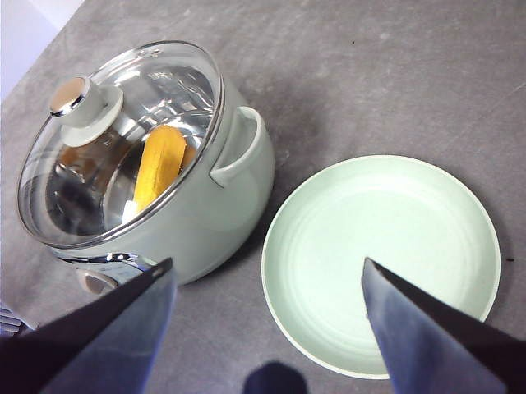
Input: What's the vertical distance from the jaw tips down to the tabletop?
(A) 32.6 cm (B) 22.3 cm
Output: (B) 22.3 cm
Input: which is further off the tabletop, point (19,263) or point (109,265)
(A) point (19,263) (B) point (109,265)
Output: (B) point (109,265)
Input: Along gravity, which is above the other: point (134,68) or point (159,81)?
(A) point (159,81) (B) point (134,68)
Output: (B) point (134,68)
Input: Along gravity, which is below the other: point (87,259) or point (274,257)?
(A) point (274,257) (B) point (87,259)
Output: (A) point (274,257)
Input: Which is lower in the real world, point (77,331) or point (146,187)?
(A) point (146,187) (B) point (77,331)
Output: (A) point (146,187)
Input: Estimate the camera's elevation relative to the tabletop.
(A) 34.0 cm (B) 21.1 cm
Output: (A) 34.0 cm
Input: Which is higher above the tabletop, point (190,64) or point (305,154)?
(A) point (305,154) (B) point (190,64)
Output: (B) point (190,64)
